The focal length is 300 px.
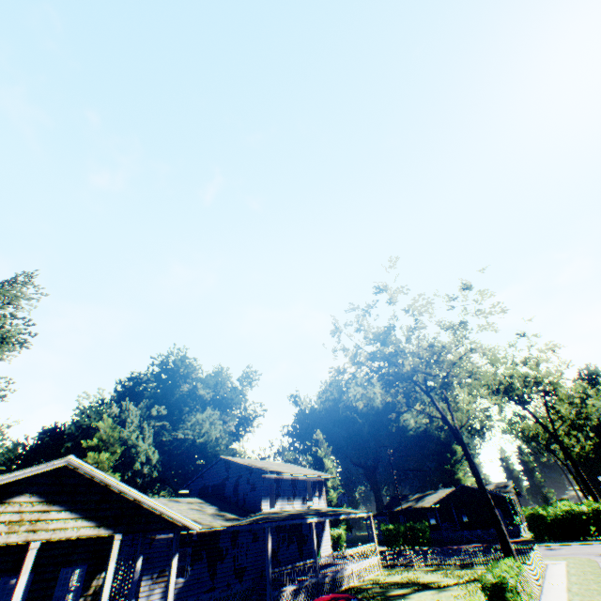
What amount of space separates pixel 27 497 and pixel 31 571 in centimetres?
596

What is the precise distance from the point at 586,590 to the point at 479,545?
2697cm

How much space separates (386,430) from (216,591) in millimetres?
61225

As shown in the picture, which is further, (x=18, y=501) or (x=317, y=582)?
(x=317, y=582)

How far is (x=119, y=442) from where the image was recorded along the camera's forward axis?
3641cm

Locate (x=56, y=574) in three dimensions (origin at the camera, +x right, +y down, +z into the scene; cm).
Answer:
(-1022, 1148, 1260)

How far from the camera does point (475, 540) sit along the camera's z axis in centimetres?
4106

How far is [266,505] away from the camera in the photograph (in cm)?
2588

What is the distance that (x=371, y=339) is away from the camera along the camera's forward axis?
2641 centimetres

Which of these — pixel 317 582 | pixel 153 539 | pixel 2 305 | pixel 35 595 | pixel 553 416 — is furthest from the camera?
pixel 553 416

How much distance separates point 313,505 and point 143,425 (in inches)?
967

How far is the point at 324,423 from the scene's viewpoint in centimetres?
7638

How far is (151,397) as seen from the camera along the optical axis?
155ft

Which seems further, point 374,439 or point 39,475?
point 374,439

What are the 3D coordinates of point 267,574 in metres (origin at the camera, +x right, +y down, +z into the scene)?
(-1.98, 16.25, 17.84)

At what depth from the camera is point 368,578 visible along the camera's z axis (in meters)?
24.6

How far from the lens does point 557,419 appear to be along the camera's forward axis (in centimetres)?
4822

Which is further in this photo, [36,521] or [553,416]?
[553,416]

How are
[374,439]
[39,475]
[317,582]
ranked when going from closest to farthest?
[39,475], [317,582], [374,439]

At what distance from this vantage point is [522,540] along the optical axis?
36.8 m

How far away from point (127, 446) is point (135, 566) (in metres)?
28.5

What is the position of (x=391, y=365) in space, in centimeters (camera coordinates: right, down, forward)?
(856, 616, 2838)

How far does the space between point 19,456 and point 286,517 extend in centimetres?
4191
